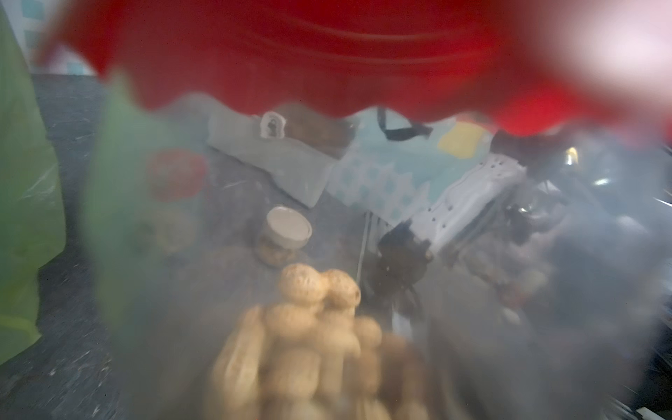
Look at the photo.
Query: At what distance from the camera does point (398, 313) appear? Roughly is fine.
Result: About 30 cm from the camera.
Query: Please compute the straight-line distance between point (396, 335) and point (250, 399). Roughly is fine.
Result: My estimate is 7 cm.
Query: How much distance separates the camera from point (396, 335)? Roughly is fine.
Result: Its depth is about 12 cm.
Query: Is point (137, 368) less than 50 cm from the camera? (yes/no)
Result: Yes
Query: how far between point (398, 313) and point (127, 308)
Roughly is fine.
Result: The distance is about 30 cm.
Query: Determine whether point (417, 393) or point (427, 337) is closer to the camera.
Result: Point (417, 393) is nearer.
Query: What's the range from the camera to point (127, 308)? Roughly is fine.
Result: Its depth is about 24 cm.
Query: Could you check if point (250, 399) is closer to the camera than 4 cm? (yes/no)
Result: No
